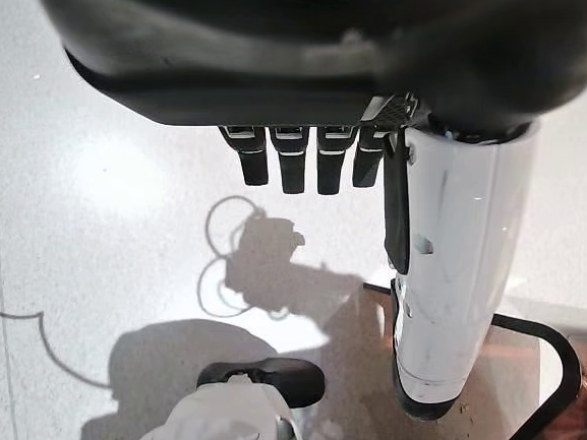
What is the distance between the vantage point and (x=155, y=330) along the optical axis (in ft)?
1.601

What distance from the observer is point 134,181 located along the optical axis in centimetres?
54.1

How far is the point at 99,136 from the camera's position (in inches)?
21.80

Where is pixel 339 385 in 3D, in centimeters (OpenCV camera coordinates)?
(6.9, 25.0, 50.0)

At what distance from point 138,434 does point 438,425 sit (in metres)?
0.432

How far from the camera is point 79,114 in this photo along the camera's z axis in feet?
1.837

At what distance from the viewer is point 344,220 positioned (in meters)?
0.569

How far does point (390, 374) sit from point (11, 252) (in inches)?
23.06

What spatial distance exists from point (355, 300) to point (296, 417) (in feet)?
0.621

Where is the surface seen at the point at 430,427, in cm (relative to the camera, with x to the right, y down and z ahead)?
(21.2, 32.0, 50.1)

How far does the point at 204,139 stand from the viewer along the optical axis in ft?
1.883

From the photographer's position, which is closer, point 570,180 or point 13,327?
point 13,327

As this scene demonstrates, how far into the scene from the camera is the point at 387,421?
0.496 m

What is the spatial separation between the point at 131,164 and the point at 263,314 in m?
0.320

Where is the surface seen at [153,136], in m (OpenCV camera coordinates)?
(-0.233, -0.140, 0.564)

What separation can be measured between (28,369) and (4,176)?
0.929 ft

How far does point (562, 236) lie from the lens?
2.076 feet

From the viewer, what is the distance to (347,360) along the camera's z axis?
0.511 meters

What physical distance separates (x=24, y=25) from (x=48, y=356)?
0.551 metres
